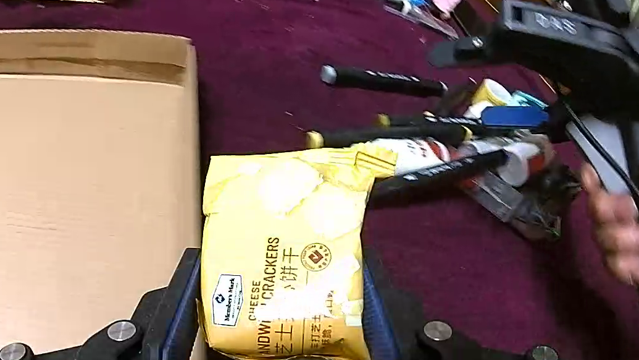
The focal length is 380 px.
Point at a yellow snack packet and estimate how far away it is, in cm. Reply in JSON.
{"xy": [279, 279], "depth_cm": 10.4}
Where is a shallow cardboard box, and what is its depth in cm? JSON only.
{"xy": [22, 195], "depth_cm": 18.2}
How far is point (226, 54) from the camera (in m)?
0.32
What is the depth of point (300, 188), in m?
0.12
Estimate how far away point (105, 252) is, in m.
0.18
